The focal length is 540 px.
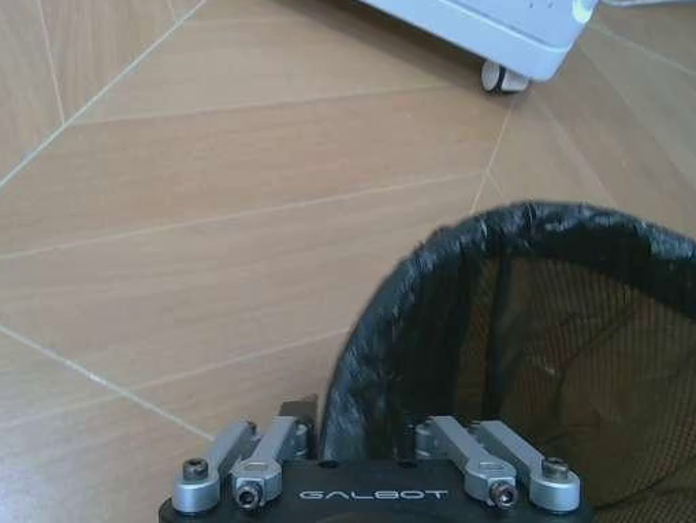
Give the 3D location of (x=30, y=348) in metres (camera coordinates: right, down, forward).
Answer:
(-0.246, 0.067, 0.404)

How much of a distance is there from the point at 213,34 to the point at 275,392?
42.9 centimetres

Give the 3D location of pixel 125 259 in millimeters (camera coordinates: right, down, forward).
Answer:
(-193, -1, 459)

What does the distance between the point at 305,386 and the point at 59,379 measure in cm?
19.0

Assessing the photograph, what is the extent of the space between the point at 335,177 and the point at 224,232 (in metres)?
0.133

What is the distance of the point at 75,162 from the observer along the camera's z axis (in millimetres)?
498

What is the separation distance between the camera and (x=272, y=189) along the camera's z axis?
0.534 metres

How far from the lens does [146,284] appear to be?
452 mm

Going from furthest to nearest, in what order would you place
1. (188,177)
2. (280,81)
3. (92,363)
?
(280,81), (188,177), (92,363)

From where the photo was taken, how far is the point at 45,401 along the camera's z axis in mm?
388

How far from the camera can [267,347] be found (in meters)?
0.450

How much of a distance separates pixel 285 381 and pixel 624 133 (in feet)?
1.860

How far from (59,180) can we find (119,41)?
19.8cm

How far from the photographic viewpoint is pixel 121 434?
388 millimetres

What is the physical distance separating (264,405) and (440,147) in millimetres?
359

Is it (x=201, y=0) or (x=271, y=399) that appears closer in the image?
(x=271, y=399)

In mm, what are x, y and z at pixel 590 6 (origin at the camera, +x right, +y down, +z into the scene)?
(243, -256, 562)

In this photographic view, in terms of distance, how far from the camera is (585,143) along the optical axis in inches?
27.36

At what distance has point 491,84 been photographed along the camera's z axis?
26.85 inches

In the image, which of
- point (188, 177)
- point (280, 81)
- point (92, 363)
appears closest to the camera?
point (92, 363)

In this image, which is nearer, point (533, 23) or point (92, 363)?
point (92, 363)

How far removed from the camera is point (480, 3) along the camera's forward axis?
59.1cm

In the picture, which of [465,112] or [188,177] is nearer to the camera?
[188,177]
